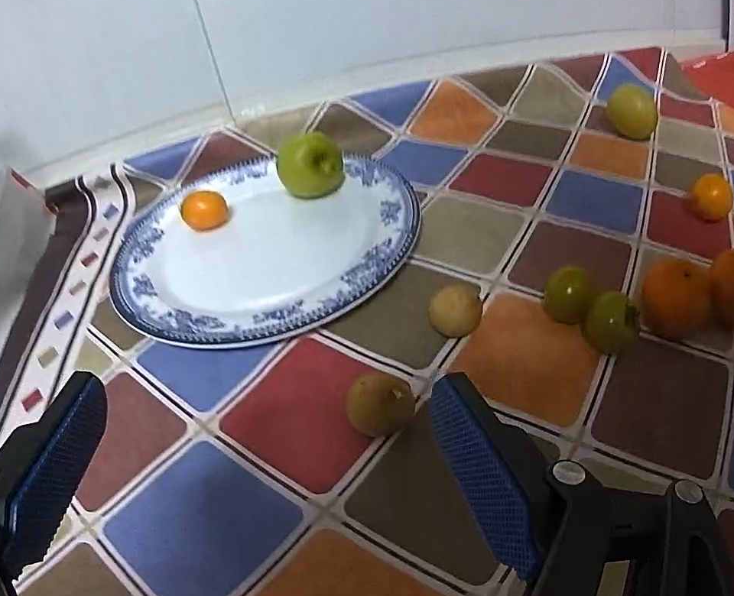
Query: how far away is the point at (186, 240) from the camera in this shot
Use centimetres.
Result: 33.0 cm
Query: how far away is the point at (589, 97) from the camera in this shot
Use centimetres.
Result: 42.9 cm
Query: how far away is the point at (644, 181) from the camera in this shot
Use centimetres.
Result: 31.8 cm
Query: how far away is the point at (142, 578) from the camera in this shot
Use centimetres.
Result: 15.5 cm
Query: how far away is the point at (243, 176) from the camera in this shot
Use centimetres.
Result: 38.1 cm
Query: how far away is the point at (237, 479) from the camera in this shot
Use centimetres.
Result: 19.1 cm
